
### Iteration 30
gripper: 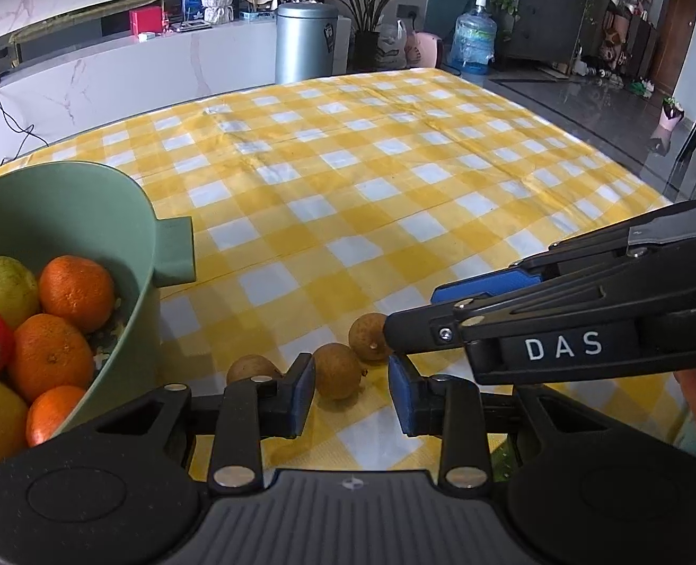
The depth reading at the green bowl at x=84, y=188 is 18 cm.

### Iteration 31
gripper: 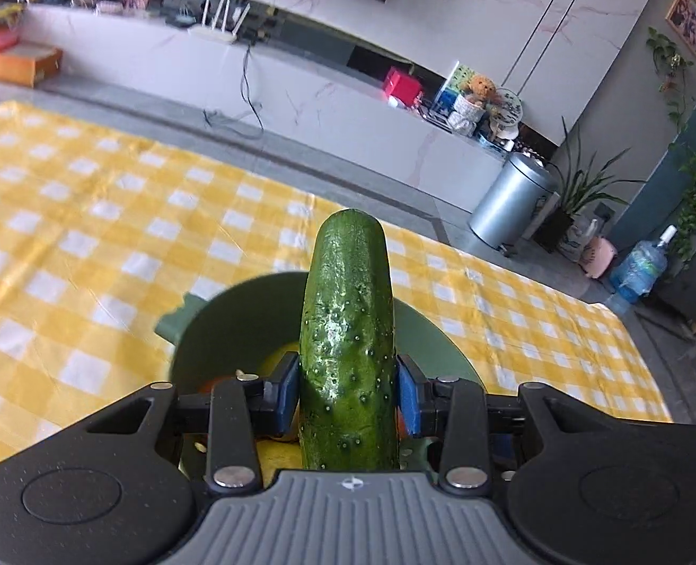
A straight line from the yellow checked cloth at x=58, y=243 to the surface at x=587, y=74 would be 226 cm long.
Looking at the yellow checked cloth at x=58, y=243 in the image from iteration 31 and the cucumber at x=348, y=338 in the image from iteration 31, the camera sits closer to the cucumber.
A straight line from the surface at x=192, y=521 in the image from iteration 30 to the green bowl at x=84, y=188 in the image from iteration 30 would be 20 cm long.
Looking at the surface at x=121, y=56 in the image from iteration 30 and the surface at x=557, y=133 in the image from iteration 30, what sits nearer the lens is the surface at x=557, y=133 in the image from iteration 30.
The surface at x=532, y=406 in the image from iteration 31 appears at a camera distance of 8 cm.
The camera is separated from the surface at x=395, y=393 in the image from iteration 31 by 13 cm.
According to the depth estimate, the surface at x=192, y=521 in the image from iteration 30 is 5 cm from the camera.
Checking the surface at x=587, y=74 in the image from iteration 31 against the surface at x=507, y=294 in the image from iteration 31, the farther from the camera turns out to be the surface at x=587, y=74 in the image from iteration 31.
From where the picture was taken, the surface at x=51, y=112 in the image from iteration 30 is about 110 cm away.
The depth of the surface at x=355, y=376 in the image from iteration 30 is 18 cm.
